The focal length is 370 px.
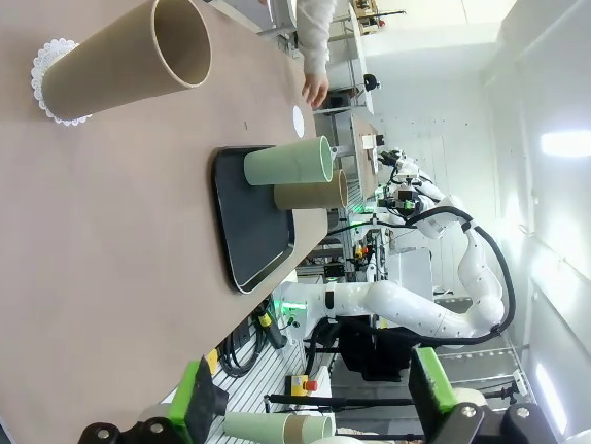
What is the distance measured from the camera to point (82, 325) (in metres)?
0.327

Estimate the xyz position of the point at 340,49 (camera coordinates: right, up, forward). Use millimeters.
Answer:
(508, 1961, 3926)

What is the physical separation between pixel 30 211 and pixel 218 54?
0.483 m

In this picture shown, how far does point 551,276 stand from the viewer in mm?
3212

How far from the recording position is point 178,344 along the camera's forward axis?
0.472 metres

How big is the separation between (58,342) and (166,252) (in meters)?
0.202

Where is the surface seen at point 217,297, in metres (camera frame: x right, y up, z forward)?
(-0.125, -0.121, 0.584)

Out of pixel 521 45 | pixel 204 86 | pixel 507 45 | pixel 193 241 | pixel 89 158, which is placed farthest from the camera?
pixel 507 45

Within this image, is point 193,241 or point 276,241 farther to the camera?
point 276,241

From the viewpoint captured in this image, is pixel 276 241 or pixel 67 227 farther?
pixel 276 241

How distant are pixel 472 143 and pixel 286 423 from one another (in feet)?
18.300

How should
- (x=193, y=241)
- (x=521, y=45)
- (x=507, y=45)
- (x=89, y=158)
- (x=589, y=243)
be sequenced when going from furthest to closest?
(x=507, y=45), (x=521, y=45), (x=589, y=243), (x=193, y=241), (x=89, y=158)

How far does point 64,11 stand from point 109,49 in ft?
0.509

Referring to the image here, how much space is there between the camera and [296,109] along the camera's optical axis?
1079mm

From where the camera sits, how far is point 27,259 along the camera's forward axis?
0.273 metres

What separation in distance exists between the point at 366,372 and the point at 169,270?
2999 millimetres

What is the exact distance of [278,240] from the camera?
85.0 centimetres

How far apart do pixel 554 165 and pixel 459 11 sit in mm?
3047

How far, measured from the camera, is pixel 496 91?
4.610m

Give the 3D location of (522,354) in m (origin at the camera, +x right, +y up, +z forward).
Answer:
(2.996, -1.744, 4.062)

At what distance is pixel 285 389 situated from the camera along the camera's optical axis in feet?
3.873

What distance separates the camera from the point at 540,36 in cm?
266.9

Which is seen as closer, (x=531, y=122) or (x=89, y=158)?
(x=89, y=158)
